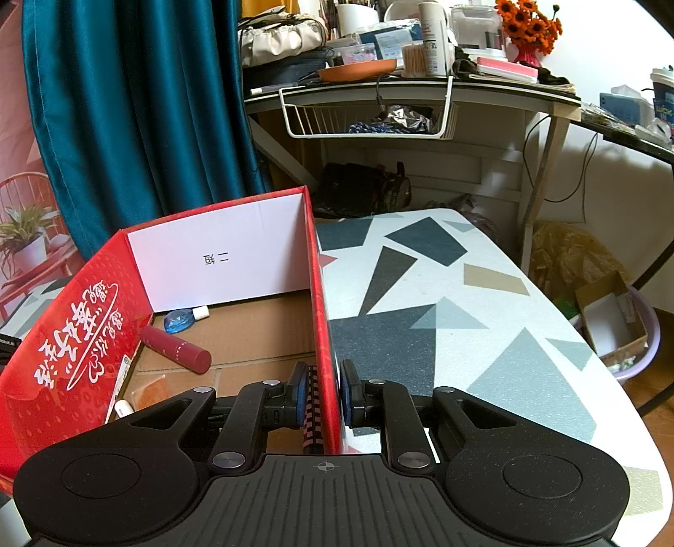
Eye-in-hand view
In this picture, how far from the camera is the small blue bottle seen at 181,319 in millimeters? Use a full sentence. Looking through the camera, the small blue bottle seen at 181,319 is about 343 millimetres away.
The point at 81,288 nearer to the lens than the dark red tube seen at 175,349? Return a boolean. true
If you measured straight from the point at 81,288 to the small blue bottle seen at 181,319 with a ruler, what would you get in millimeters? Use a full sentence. The vector from the point at 81,288 to the small blue bottle seen at 181,319 has a length of 133 millimetres.
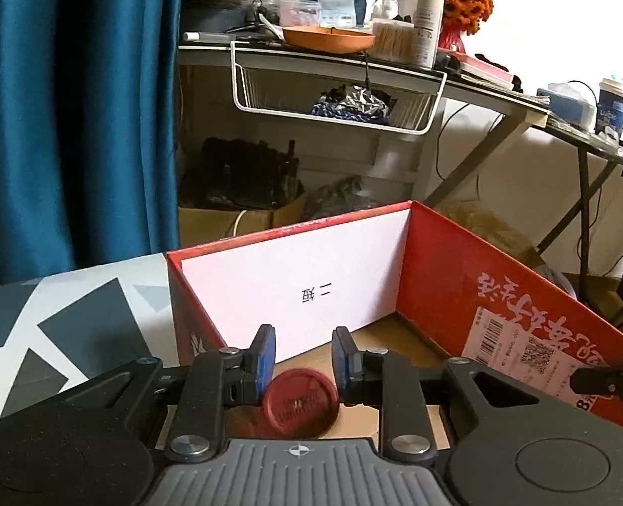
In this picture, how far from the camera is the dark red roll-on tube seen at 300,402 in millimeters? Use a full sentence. Looking through the camera, the dark red roll-on tube seen at 300,402 is about 115 millimetres away.
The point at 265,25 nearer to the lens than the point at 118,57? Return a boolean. false
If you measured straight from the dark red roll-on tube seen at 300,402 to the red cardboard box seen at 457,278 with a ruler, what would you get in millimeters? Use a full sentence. The vector from the dark red roll-on tube seen at 300,402 to the red cardboard box seen at 457,278 has a length of 237 millimetres.
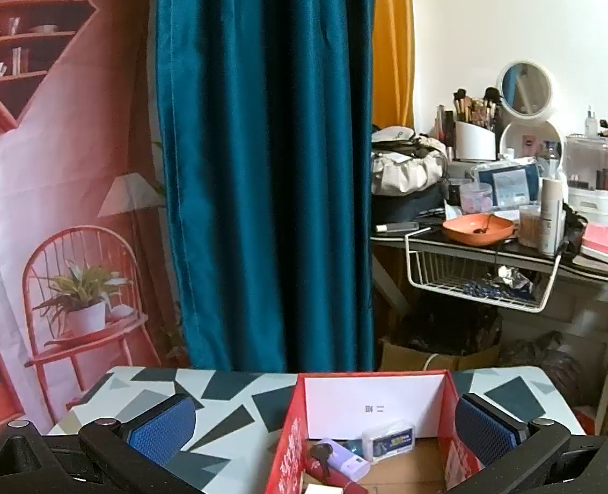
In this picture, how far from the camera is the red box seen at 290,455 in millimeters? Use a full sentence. Looking through the camera, the red box seen at 290,455 is about 453 millimetres away.
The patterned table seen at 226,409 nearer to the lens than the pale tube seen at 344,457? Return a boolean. false
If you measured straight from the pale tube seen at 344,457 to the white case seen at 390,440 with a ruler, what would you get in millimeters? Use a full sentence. The vector from the pale tube seen at 344,457 to the white case seen at 390,440 has a length of 73 millimetres.
